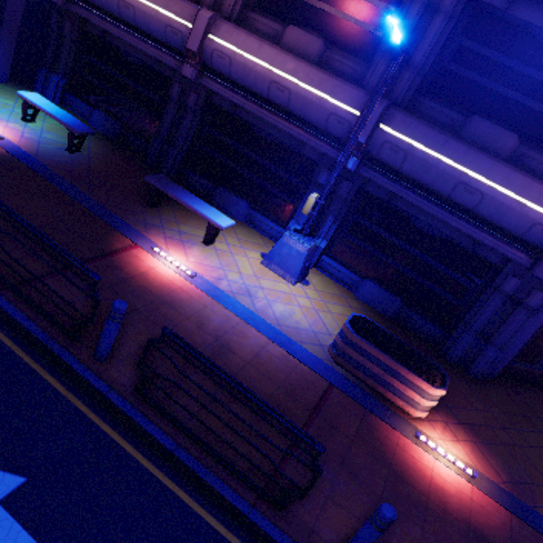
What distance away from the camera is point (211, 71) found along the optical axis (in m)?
12.8

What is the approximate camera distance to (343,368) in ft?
33.5

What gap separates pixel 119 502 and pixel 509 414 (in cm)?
936

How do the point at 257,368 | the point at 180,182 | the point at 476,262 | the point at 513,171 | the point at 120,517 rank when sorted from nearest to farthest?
the point at 120,517, the point at 257,368, the point at 513,171, the point at 476,262, the point at 180,182

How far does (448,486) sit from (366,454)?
1.55 meters

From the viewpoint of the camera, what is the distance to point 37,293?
791cm

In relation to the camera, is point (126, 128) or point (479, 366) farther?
point (126, 128)

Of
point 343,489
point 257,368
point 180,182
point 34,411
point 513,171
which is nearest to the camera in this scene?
point 34,411

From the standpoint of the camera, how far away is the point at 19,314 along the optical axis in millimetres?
7337

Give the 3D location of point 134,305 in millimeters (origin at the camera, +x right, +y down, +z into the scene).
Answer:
(-2518, 600, 8818)

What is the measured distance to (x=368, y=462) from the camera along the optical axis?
27.2 feet

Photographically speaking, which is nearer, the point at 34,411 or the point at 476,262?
the point at 34,411

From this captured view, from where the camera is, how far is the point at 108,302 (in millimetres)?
8550

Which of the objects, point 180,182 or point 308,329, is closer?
point 308,329

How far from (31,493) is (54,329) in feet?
8.46

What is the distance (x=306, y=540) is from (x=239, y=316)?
4.51m

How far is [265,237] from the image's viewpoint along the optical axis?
14085 mm

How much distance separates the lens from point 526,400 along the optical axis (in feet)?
42.1

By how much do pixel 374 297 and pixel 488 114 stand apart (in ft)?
16.8

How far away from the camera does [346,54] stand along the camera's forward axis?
1211cm

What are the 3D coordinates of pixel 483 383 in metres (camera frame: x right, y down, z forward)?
(5.11, 2.70, 12.55)

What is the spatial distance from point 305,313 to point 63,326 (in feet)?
18.5

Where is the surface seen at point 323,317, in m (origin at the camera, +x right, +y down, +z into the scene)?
(1.17, 1.05, 11.68)
